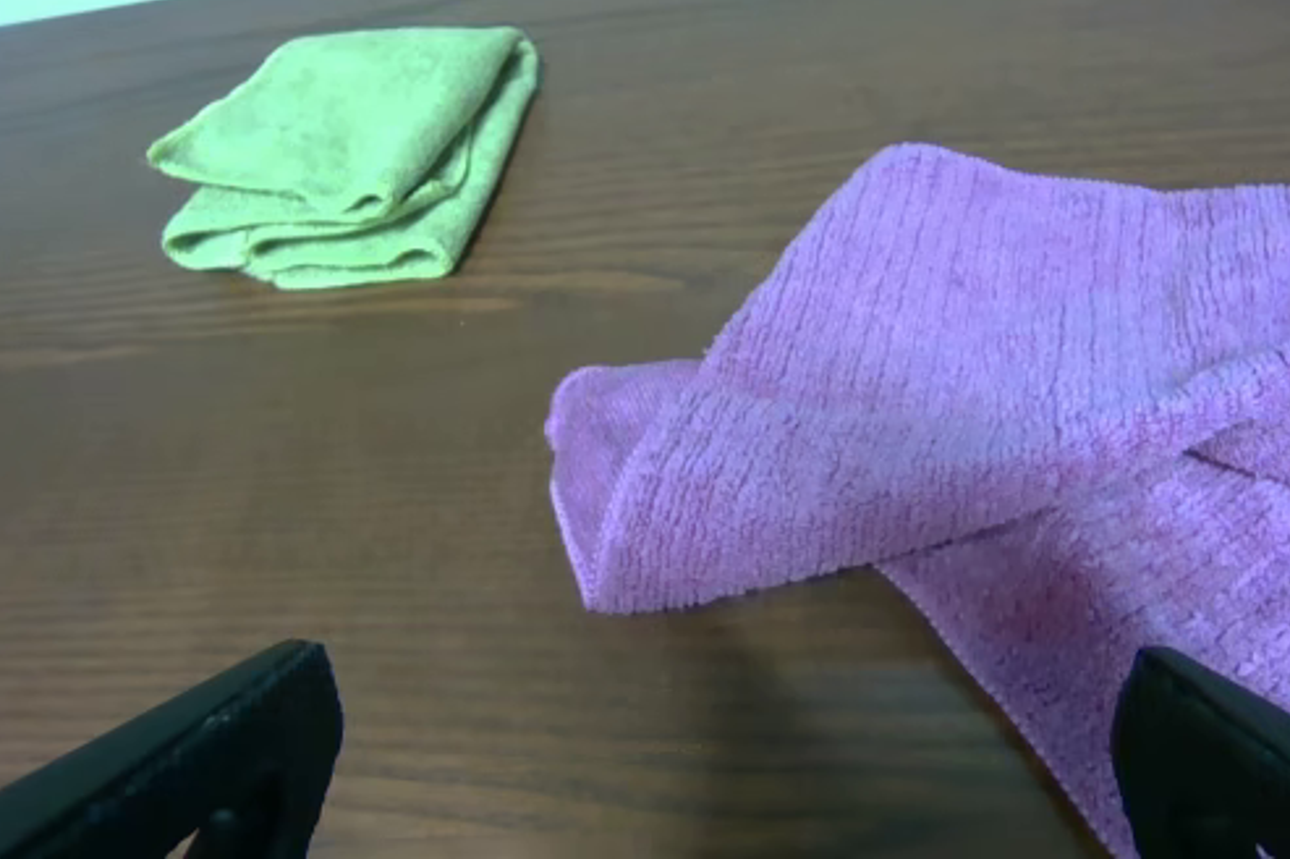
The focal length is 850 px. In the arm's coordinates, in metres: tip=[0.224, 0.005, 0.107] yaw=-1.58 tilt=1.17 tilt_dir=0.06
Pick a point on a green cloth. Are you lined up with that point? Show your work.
Green cloth: at (341, 155)
Going straight down, the gripper lands: below the image
Gap right in the image ≈ -0.174 m
Gap up in the image ≈ 0.269 m
Image right, in the arm's axes = (cos(yaw), sin(yaw)) = (cos(-1.58), sin(-1.58)) = (-0.009, -1.000)
Image up, in the arm's axes = (-sin(yaw), cos(yaw)) = (1.000, -0.009)
Move = gap right * image right + gap up * image up = -0.174 * (-0.009, -1.000) + 0.269 * (1.000, -0.009) = (0.271, 0.172) m
Target = tip + move = (0.224, 0.005) + (0.271, 0.172) = (0.495, 0.177) m
Distance to move = sqrt(0.271^2 + 0.172^2) = 0.321 m
Lined up (within 0.02 m)? 0.321 >= 0.02, so no
